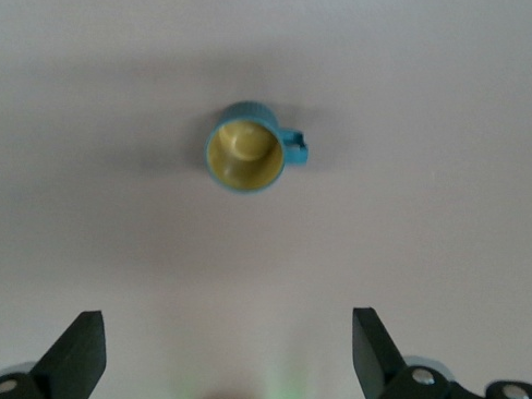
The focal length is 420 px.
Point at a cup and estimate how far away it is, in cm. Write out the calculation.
Position in the image: (250, 149)
Endpoints: (227, 187), (276, 121)
Apparent size = sqrt((276 - 227)**2 + (187 - 121)**2) = 82 px
Actual size ~ 9.4 cm
Distance from the camera = focal length * actual size / apparent size = 420 * 9.4 / 82 = 48.1 cm
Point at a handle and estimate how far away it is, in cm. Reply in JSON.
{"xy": [293, 142], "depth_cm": 50.0}
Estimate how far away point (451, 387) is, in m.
0.103
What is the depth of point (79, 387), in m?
0.129
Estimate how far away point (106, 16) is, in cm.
48.0
